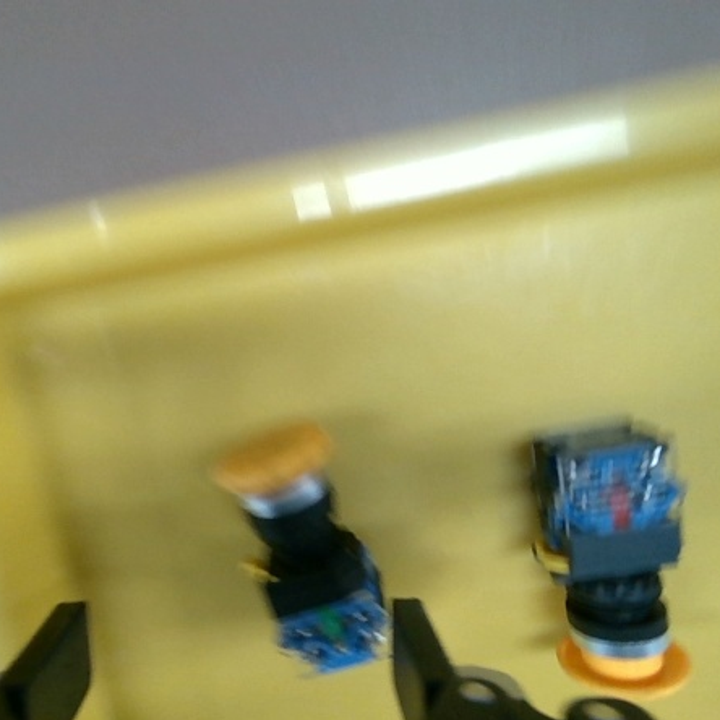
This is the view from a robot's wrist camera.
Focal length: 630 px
[request] How far must I push the gripper forward so the fingertips line up with the yellow tray at (441, 295)? A rough figure will do.
[reply] Roughly 2 inches.
[request] The yellow tray at (441, 295): left or right of the hand?
[reply] Right.
[request] Vertically, in the gripper's view, how far is the yellow tray at (441, 295) from the jaws' center line? A rough figure will do.
[reply] Up by 3 inches.
